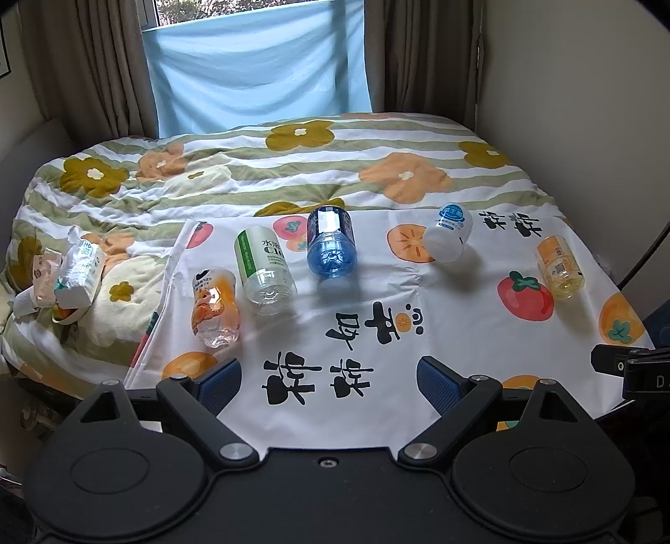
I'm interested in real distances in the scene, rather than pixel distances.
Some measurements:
Distance between the spot at x=499, y=373 and the spot at x=450, y=182 please
A rough figure will do.
730 millimetres

Distance between the spot at x=102, y=159 and the spot at x=315, y=176 please
A rough figure will do.
1031 millimetres

Distance between the spot at x=404, y=241 and the spot at x=245, y=422 please
A rough figure will do.
345 millimetres

